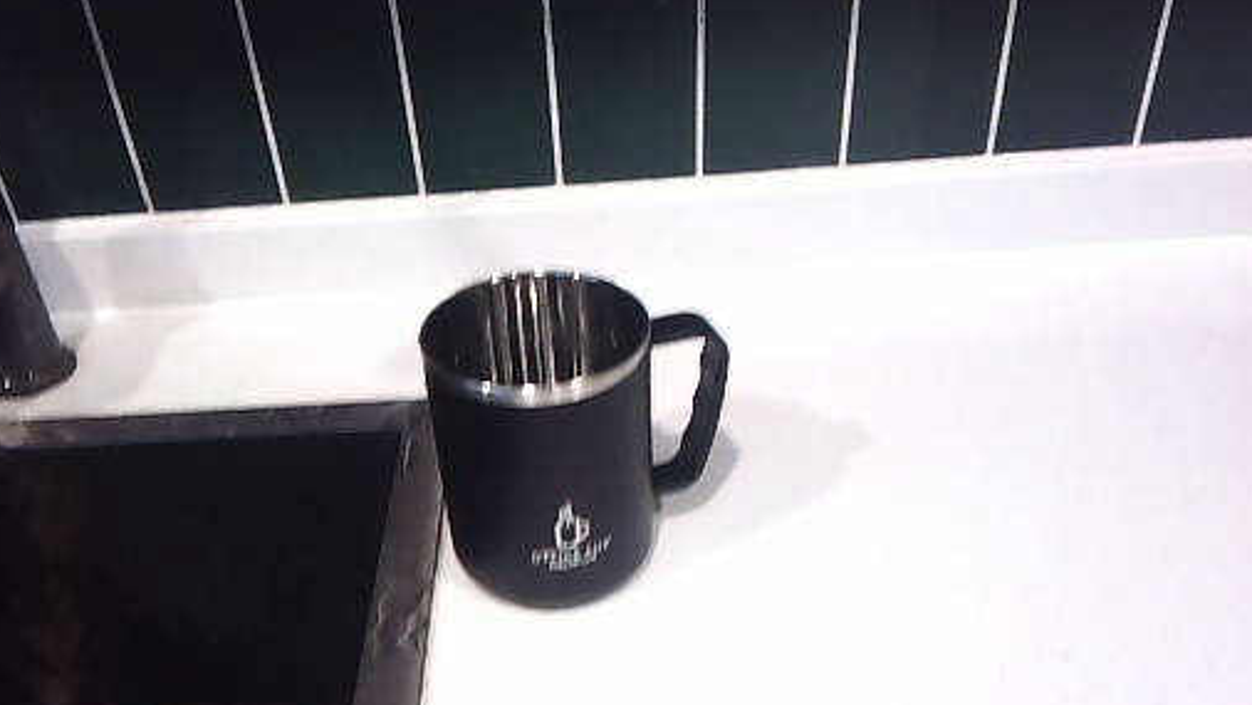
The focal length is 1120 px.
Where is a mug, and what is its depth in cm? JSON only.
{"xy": [553, 461], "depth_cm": 39.3}
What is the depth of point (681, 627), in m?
0.43
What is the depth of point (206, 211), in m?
0.64
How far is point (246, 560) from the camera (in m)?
0.59
